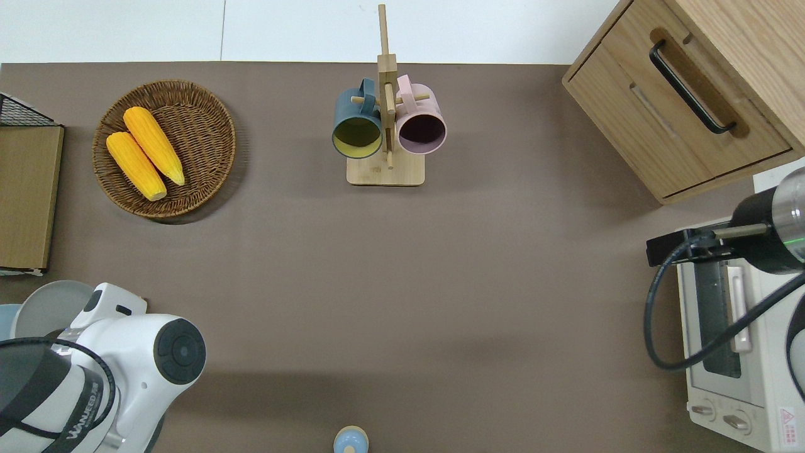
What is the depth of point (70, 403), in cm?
39.9
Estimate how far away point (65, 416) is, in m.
0.395
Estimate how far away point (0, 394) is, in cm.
36.1
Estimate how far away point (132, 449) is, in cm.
44.4
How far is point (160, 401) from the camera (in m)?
0.459
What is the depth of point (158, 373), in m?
0.452
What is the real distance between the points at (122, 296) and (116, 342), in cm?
12.5
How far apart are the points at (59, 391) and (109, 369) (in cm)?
7.9
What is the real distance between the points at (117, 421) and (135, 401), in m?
0.022
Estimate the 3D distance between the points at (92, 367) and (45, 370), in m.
0.057
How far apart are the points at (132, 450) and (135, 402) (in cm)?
4.8
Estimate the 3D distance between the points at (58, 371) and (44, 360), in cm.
1.6
